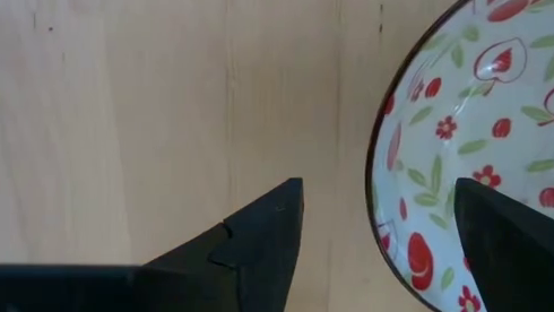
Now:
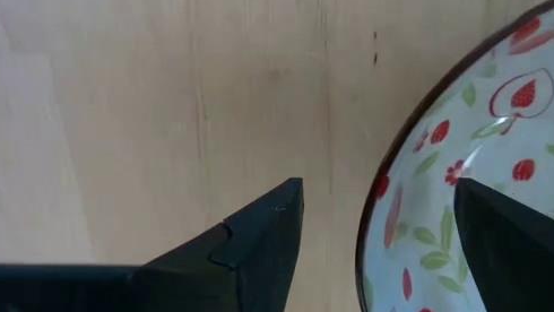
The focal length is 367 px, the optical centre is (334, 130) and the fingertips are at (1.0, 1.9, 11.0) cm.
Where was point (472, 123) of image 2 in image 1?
[459, 83]
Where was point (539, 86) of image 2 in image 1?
[515, 54]
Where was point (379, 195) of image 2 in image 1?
[382, 130]
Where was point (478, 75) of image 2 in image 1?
[465, 36]
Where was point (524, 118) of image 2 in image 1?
[502, 82]
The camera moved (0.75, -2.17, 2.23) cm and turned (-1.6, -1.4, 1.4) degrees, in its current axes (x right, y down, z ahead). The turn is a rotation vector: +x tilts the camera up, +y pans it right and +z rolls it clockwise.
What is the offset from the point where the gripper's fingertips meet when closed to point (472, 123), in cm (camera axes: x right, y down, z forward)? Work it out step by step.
Same point in image 1: (459, 83)
Lens distortion: small
Corrected for the turn = (459, 83) rotated by (1.6, 1.4, -1.4) degrees = (468, 69)
Disparity in y = 69 - 123 = -54 px
Pixels from centre = 69 - 130 = -61 px
Depth = (focal length * move down - pixels from centre * move ahead) / disparity = (367 * (-2.17) - (-61) * 2.23) / (-54) = (-796.39 - (-136.03)) / (-54) = -660.36 / (-54) = 12.2 cm
Right of the camera = (x - centre x) * depth / focal length = (472 - 334) * 12.2 / 367 = 4.6 cm
Down from the camera = (y - centre y) * depth / focal length = (123 - 130) * 12.2 / 367 = -0.2 cm
Offset = (right, down, depth) - fingertips = (4.6, -0.2, 12.2) - (1.0, 1.9, 11.0) = (3.6, -2.1, 1.2) cm
Between the fingers? no
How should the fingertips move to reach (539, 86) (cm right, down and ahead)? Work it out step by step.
Same point in image 1: (515, 54)
Lens distortion: small
Corrected for the turn = (515, 54) rotated by (1.6, 1.4, -1.4) degrees = (525, 38)
Disparity in y = 38 - 86 = -48 px
Pixels from centre = 38 - 130 = -92 px
Depth = (focal length * move down - pixels from centre * move ahead) / disparity = (367 * (-2.17) - (-92) * 2.23) / (-48) = (-796.39 - (-205.16)) / (-48) = -591.23 / (-48) = 12.3 cm
Right of the camera = (x - centre x) * depth / focal length = (539 - 334) * 12.3 / 367 = 6.9 cm
Down from the camera = (y - centre y) * depth / focal length = (86 - 130) * 12.3 / 367 = -1.5 cm
Offset = (right, down, depth) - fingertips = (6.9, -1.5, 12.3) - (1.0, 1.9, 11.0) = (5.9, -3.4, 1.3) cm
Between the fingers? no
